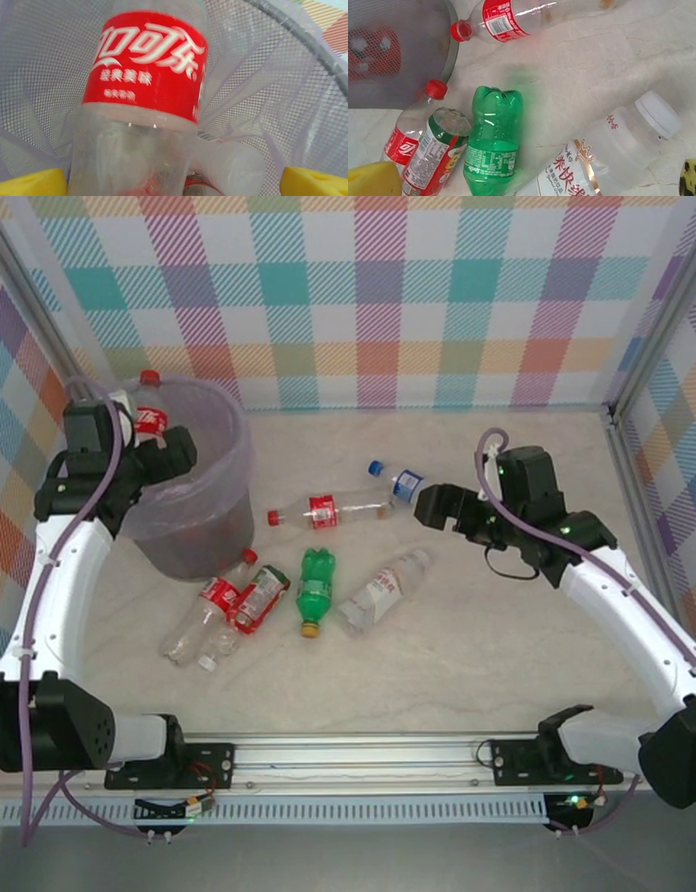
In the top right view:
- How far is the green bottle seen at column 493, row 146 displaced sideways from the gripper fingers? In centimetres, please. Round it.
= left: 5
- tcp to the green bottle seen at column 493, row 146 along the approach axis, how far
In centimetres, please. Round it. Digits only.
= 19
